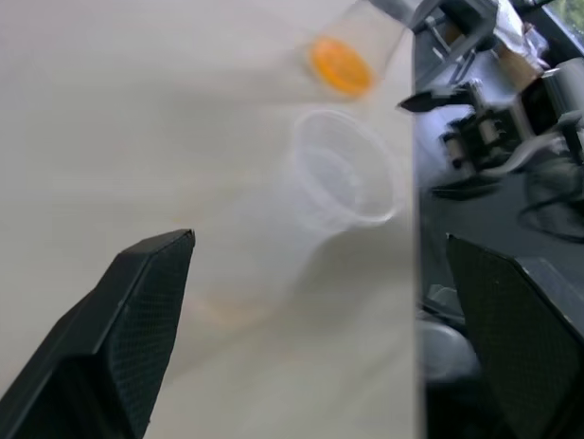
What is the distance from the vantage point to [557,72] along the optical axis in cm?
28.5

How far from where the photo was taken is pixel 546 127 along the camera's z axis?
293 millimetres

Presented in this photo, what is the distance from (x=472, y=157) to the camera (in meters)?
0.341

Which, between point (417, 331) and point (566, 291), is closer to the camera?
point (566, 291)

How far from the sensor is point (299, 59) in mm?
440

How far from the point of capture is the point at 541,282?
68mm

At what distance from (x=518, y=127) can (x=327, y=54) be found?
0.816 ft

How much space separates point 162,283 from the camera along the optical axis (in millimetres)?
77

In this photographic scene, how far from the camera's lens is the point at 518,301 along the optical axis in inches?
2.80

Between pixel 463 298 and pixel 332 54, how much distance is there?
1.444ft

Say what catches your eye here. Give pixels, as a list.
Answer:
- bottle (247, 264)
- clear funnel (343, 168)

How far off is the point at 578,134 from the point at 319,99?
0.805 feet

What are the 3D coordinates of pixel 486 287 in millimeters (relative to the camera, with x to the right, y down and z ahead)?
(43, 15, 83)

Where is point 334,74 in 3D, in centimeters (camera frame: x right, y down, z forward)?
(5.2, -17.8, 45.4)

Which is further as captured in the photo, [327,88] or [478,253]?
[327,88]

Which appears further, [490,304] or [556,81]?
[556,81]

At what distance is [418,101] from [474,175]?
88mm

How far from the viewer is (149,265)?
71mm
